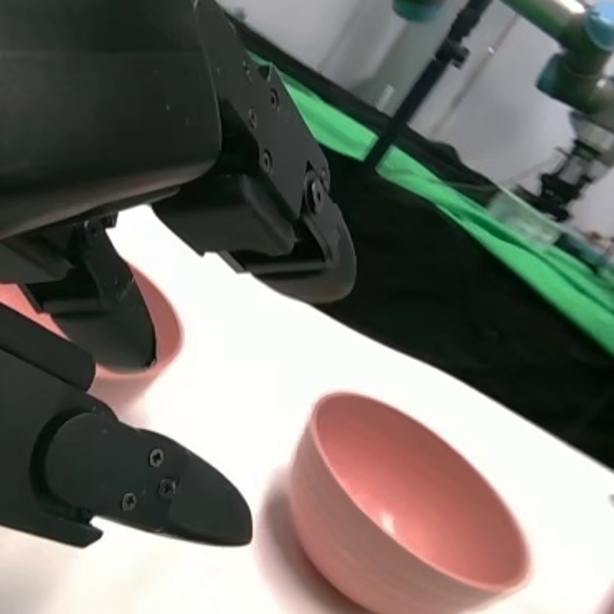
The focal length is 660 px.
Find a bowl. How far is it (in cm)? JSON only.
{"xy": [410, 524], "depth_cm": 35.4}
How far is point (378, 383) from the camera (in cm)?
54.9
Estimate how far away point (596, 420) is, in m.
1.03
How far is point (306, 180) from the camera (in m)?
0.14
